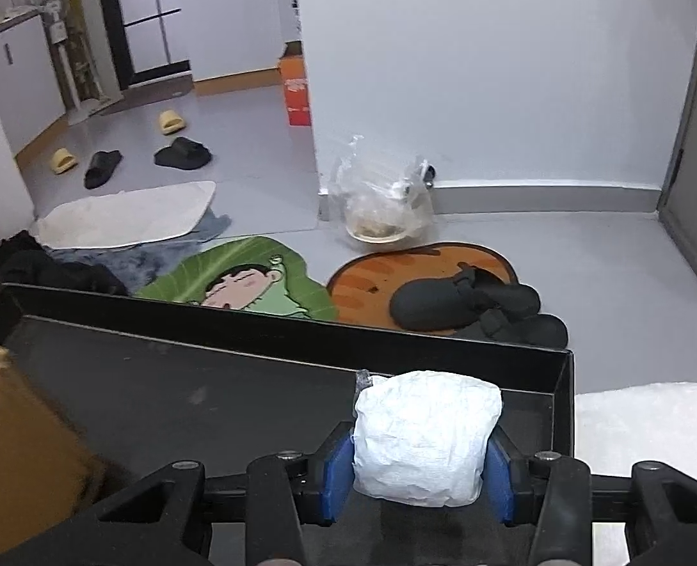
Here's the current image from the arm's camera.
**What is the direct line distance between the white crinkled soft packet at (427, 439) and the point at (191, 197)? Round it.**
About 134 centimetres

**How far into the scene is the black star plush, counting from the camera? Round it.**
I don't see any black star plush in this image.

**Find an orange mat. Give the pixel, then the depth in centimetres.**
(369, 285), 97 centimetres

